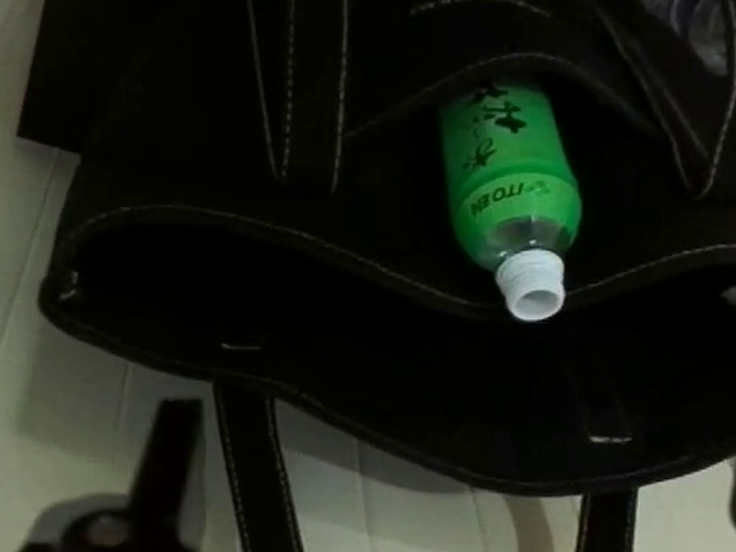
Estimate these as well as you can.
Turning the photo upside down by spinning it 180 degrees, on which side would the green-filled plastic bottle @ (509,175) appear, left or right?
Left.
Which way should the camera pan to push the white cap @ (533,273) further from the centre of the view, left or right?
Left.
Which side should I shove the white cap @ (533,273) from, right or left, so it slides out of the frame across the more distant side edge?
Right.
